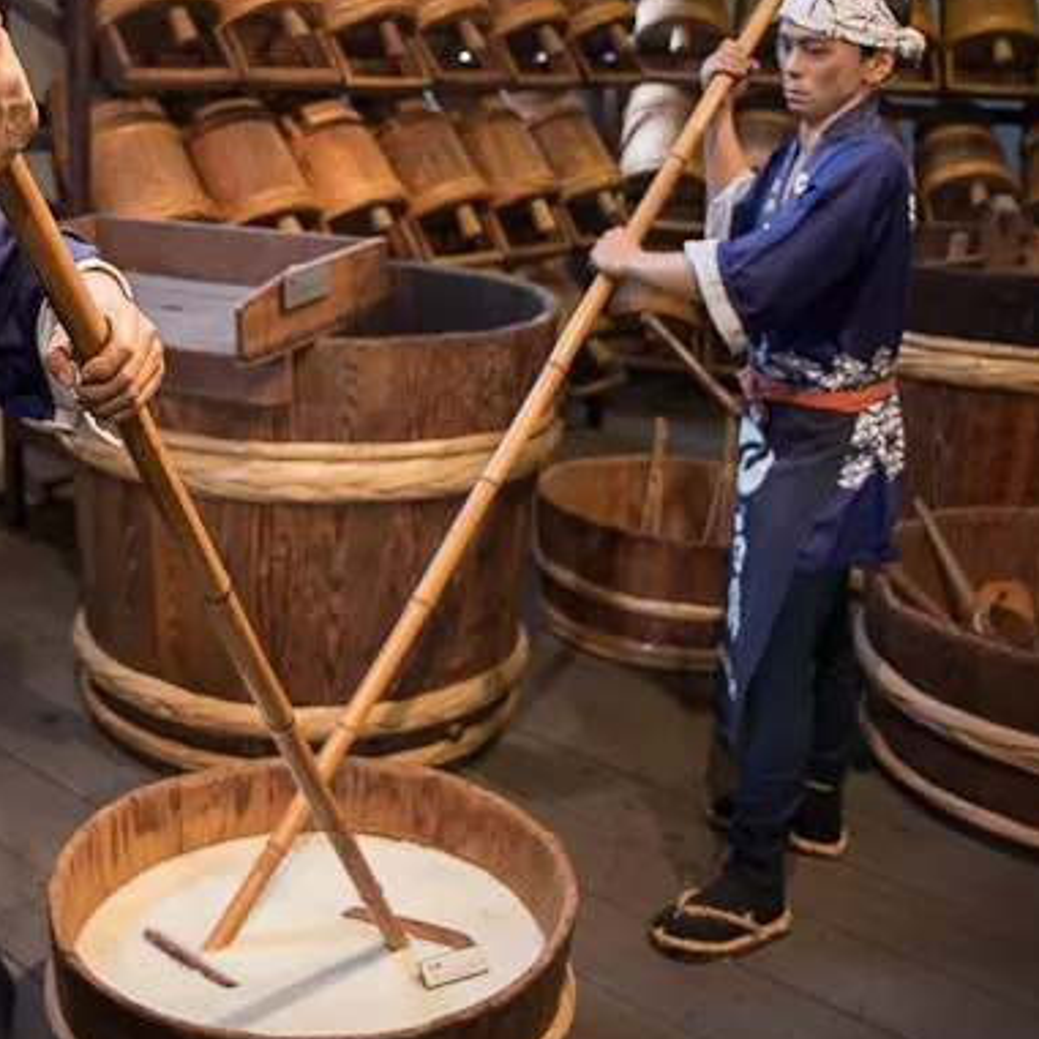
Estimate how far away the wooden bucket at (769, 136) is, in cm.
647.7
